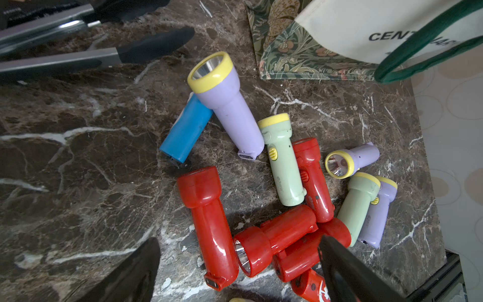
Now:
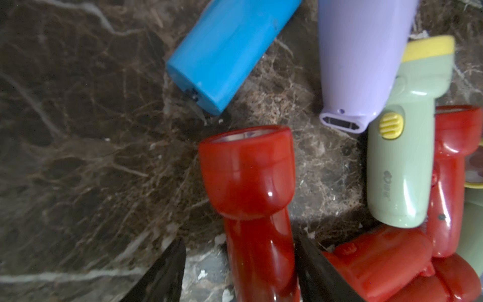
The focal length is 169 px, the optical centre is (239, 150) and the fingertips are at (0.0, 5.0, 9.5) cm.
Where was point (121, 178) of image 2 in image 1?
[139, 199]
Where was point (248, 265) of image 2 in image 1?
[202, 230]
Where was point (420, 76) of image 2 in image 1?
[277, 130]
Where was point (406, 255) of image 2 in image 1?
[298, 221]
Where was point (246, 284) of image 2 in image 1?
[203, 242]
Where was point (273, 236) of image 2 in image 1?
[212, 212]
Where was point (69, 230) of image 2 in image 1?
[116, 228]
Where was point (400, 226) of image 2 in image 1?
[292, 205]
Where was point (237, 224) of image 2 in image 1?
[195, 210]
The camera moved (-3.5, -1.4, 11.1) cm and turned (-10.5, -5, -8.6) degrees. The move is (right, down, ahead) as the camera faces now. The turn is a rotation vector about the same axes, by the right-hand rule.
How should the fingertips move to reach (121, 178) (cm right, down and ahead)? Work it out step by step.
Same point in image 1: (139, 199)
Lens distortion: small
Corrected for the turn = (139, 199) rotated by (10.5, 5, 8.6) degrees = (157, 152)
Parallax in x = 157 - 121 = 36 px
Pixels from centre = 157 - 239 = -82 px
Depth = (focal length * move right - pixels from centre * move ahead) / parallax = (169 * (-3.5) - (-82) * 11.1) / 36 = (-591.5 - (-910.2)) / 36 = 318.7 / 36 = 8.9 cm
Right of the camera ~ -6.1 cm
Down from the camera ~ 1.3 cm
Offset = (right, down, depth) - fingertips = (-6.1, 1.3, 8.9) - (0.0, 5.0, 9.5) = (-6.1, -3.7, -0.6) cm
Would the fingertips close on that exact spot? no
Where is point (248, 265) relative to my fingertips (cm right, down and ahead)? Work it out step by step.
Same point in image 1: (202, 230)
Lens distortion: small
Corrected for the turn = (202, 230) rotated by (10.5, 5, 8.6) degrees = (211, 189)
Parallax in y = 189 - 265 = -76 px
Pixels from centre = 189 - 150 = 39 px
Depth = (focal length * move down - pixels from centre * move ahead) / parallax = (169 * (-1.4) - 39 * 11.1) / (-76) = (-236.6 - 432.9) / (-76) = -669.5 / (-76) = 8.8 cm
Right of the camera ~ 0.5 cm
Down from the camera ~ 5.6 cm
Offset = (right, down, depth) - fingertips = (0.5, 5.6, 8.8) - (0.0, 5.0, 9.5) = (0.5, 0.6, -0.7) cm
Would the fingertips close on that exact spot? yes
